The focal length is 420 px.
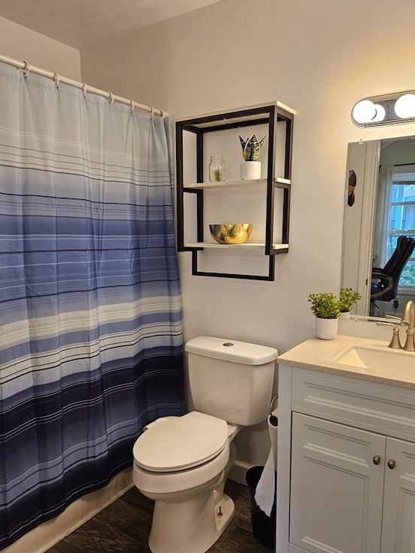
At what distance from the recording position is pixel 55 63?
258cm

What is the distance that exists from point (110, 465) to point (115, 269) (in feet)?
3.30

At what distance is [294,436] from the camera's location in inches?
64.2

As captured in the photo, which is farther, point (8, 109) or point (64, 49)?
point (64, 49)

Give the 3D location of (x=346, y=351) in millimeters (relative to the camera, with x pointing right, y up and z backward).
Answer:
(589, -320, -1782)

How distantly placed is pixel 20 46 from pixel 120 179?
3.33ft

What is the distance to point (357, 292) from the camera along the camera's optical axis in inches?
75.7

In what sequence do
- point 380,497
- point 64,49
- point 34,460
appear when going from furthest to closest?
point 64,49
point 34,460
point 380,497

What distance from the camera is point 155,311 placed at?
237 cm

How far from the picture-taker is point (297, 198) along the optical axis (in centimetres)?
206

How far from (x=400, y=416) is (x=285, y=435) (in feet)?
1.48

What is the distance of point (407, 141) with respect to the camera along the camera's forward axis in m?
1.77

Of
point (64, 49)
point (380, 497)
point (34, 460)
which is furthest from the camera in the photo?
point (64, 49)

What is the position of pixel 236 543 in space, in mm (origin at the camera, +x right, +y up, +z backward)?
(132, -1222, -1901)

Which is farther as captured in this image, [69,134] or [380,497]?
[69,134]

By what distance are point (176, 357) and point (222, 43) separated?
1.69 m

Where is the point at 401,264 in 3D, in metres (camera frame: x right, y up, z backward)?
(0.84, 0.05, -1.82)

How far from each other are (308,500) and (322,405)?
0.40m

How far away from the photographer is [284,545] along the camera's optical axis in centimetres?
168

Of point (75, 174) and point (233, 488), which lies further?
point (233, 488)

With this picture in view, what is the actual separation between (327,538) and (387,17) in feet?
6.84

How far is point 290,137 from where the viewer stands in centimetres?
203

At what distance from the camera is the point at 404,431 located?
141 centimetres
